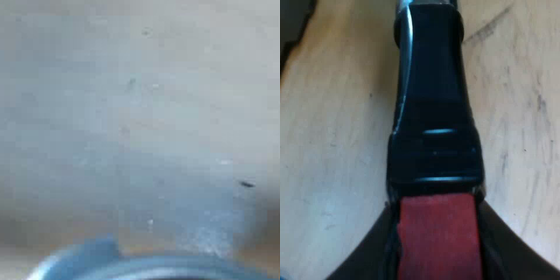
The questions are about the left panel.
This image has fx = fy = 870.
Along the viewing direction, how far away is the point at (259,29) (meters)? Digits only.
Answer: 0.280
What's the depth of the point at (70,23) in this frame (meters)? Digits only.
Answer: 0.294
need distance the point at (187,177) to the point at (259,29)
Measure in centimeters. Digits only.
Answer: 5.2
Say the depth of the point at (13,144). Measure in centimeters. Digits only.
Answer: 29.5
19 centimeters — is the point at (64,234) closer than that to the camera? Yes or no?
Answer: no
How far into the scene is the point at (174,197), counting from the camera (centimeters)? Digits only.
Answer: 28.1
